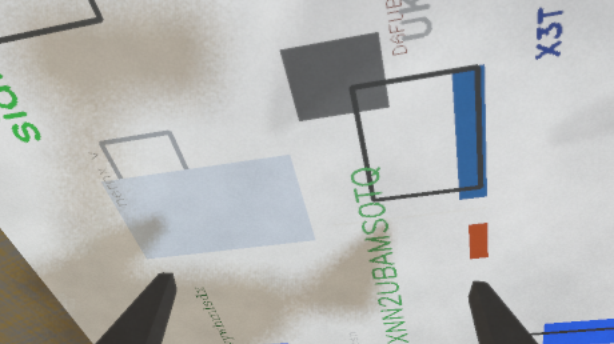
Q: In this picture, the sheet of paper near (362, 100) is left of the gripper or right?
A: Right!
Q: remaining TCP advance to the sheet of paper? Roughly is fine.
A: It's 2 in.
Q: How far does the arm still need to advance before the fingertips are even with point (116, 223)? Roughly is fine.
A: Something like 2 in.
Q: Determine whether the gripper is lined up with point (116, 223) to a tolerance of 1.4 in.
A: no
